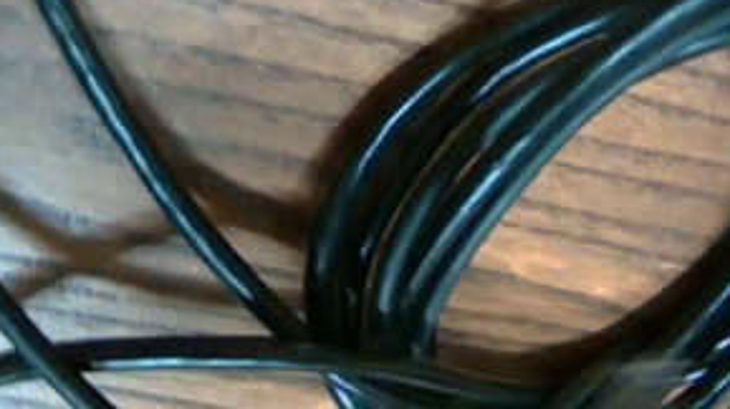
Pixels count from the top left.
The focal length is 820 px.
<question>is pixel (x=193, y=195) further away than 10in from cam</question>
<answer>no</answer>
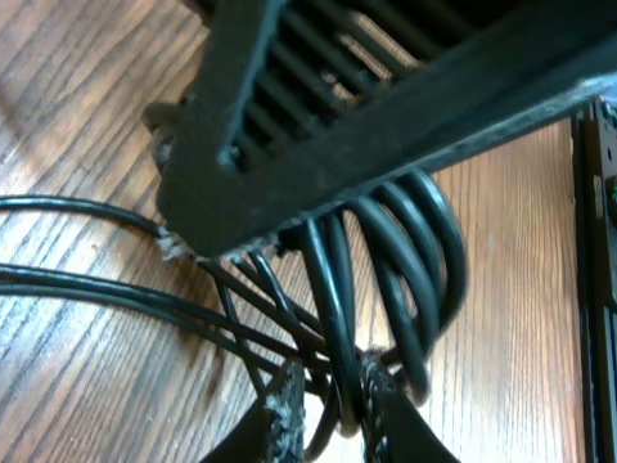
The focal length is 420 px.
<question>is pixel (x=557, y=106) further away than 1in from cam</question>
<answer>yes</answer>
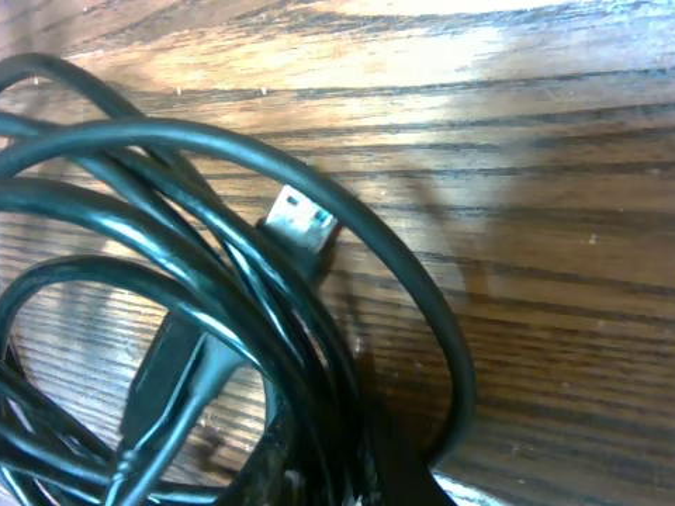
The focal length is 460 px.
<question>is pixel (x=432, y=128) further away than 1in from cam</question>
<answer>yes</answer>
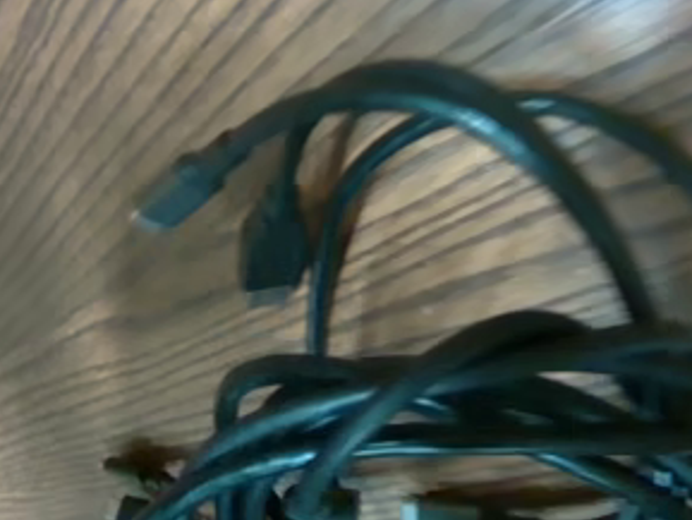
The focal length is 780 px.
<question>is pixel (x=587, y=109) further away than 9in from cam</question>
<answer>no</answer>
